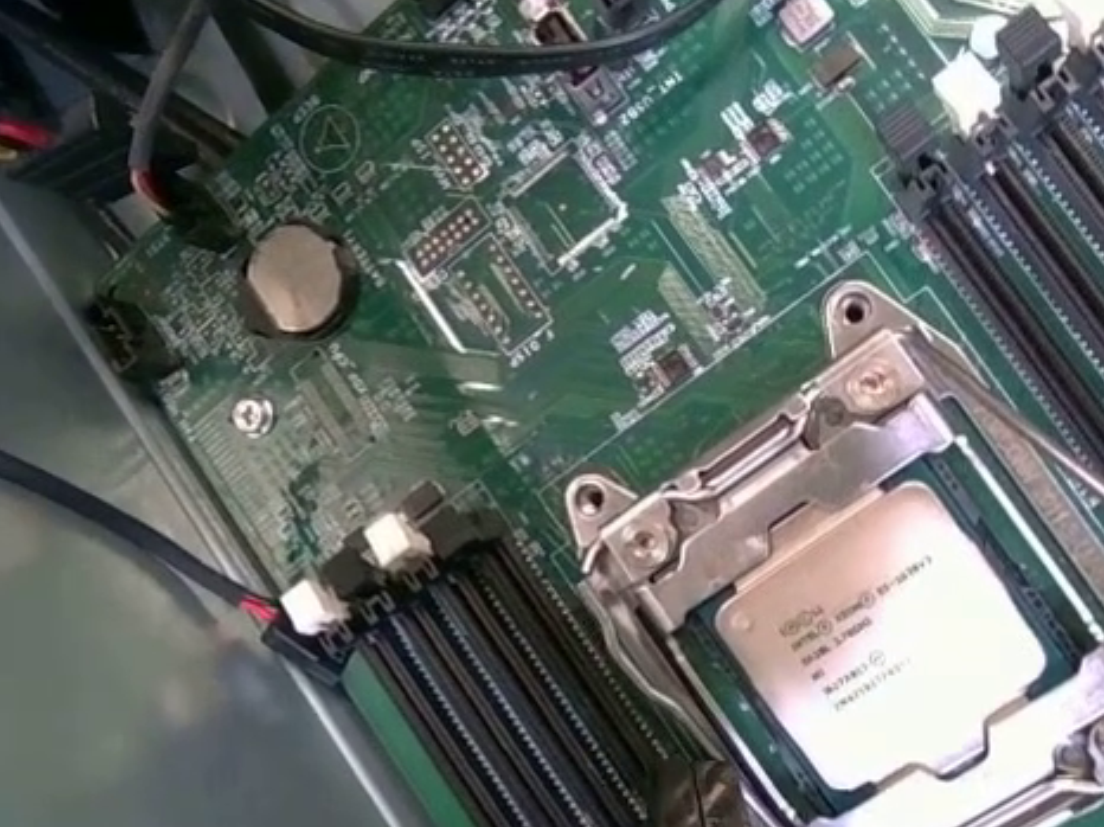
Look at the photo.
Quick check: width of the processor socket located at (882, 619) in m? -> 0.042 m
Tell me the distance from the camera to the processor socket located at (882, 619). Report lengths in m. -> 0.151 m
